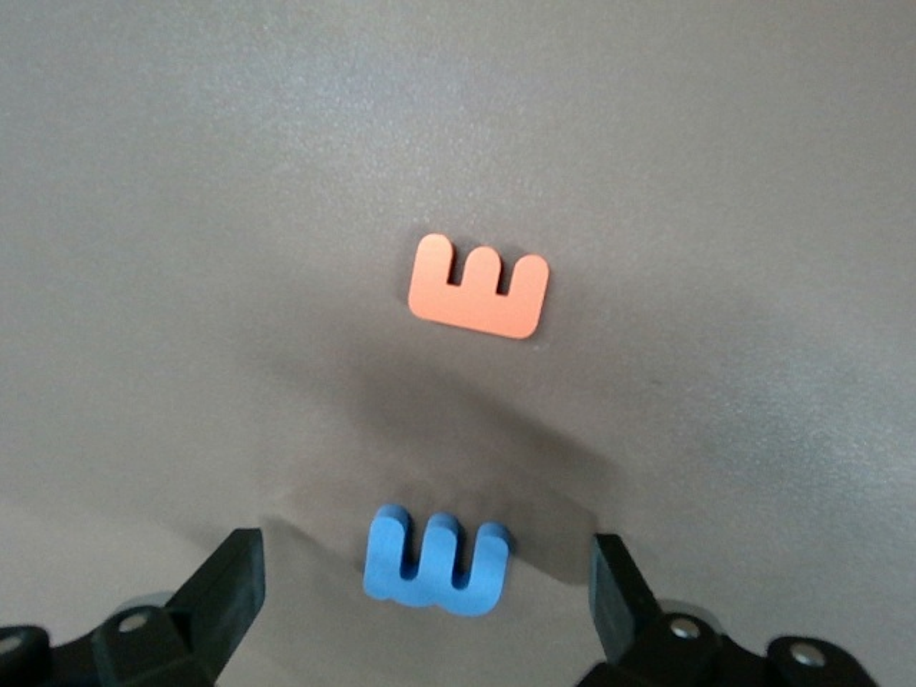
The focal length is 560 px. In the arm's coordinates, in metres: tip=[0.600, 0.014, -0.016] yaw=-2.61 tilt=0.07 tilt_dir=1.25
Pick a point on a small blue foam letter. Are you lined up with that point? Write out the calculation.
Small blue foam letter: pixel (431, 583)
Going straight down, the gripper lands at: (427, 559)
Offset right in the image ≈ 0.003 m
Offset up in the image ≈ 0.004 m
Image right, in the arm's axes = (cos(yaw), sin(yaw)) = (cos(-2.61), sin(-2.61)) = (-0.862, -0.507)
Image up, in the arm's axes = (-sin(yaw), cos(yaw)) = (0.507, -0.862)
Move = offset right × image right + offset up × image up = 0.003 × (-0.862, -0.507) + 0.004 × (0.507, -0.862) = (-0.001, -0.005) m
Goal = tip + move = (0.600, 0.014) + (-0.001, -0.005) = (0.599, 0.009) m
Length of the move = √((-0.001)² + (-0.005)²) = 0.005 m
Lined up (within 0.02 m)? 0.005 < 0.02, so yes
